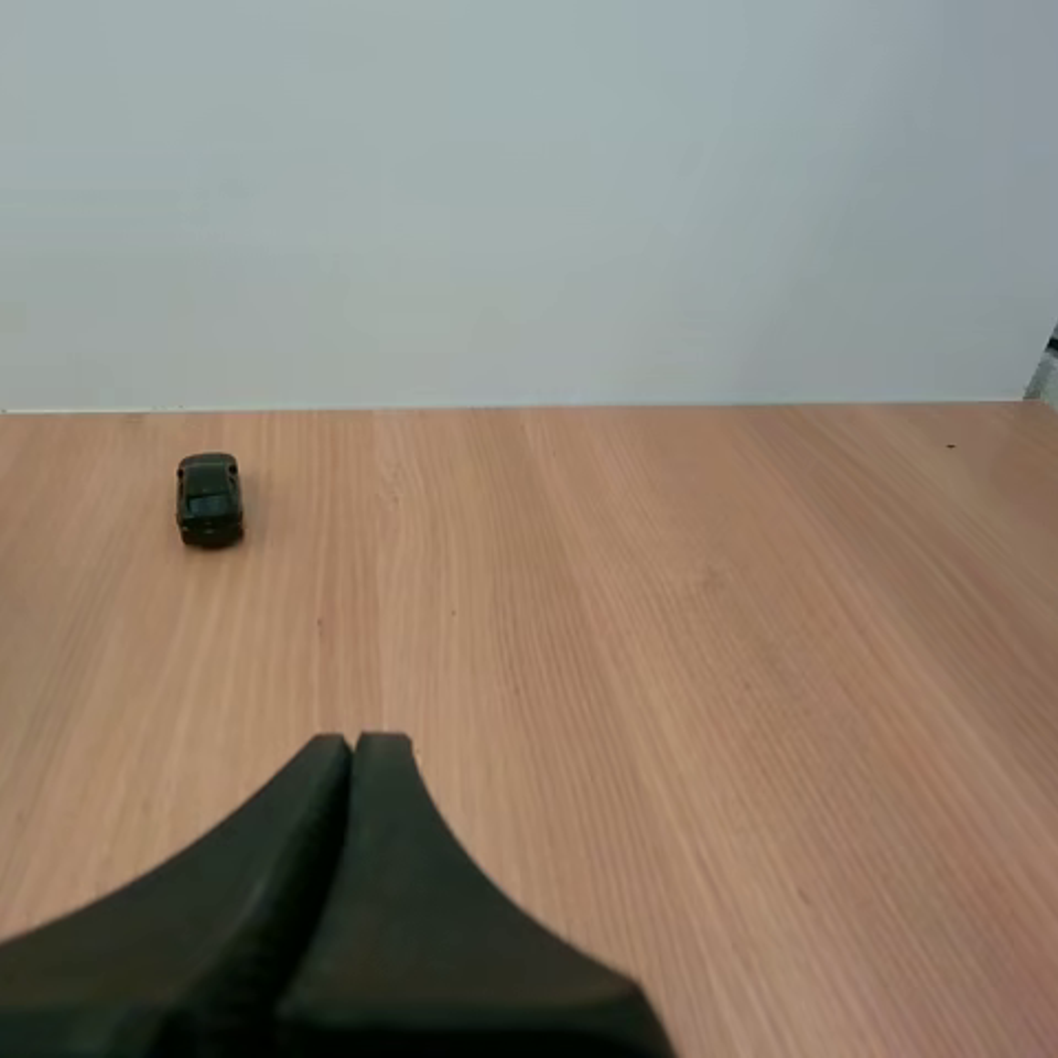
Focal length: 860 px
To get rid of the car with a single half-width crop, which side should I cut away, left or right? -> Left.
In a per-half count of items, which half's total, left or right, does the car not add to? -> Right.
